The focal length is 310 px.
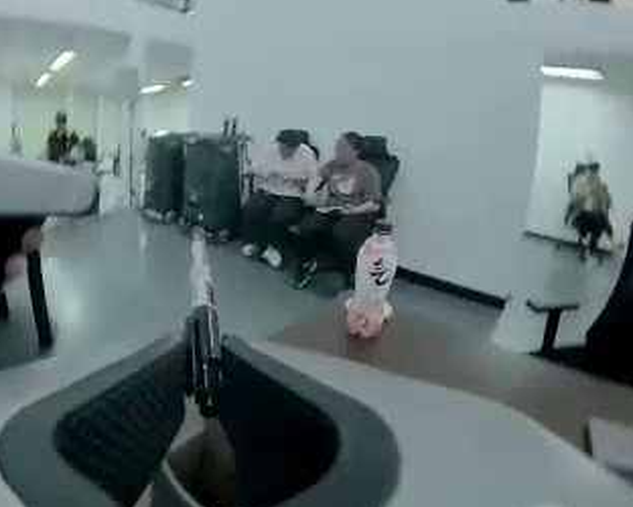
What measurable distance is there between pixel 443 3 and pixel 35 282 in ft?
10.57

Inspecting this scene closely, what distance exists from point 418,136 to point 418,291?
118.3cm

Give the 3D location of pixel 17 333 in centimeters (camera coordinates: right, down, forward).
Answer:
(-155.4, 54.6, 117.3)

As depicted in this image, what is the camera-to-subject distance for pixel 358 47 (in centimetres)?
228.4

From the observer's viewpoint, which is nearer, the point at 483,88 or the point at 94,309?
the point at 94,309

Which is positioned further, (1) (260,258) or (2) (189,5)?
(2) (189,5)

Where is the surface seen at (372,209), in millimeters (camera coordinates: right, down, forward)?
(401, -300, 2242)

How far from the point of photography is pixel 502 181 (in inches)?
84.34

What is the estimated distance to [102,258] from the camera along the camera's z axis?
2.16m

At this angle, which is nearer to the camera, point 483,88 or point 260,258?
point 483,88

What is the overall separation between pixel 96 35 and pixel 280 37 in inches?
93.12

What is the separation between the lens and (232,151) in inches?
103.61

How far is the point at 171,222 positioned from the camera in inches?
126.17

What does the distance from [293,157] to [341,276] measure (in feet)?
3.47

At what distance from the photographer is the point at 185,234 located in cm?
296.7

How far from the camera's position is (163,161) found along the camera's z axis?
304.1 centimetres

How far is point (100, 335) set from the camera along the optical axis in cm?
141.9

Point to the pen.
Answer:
[195, 284]
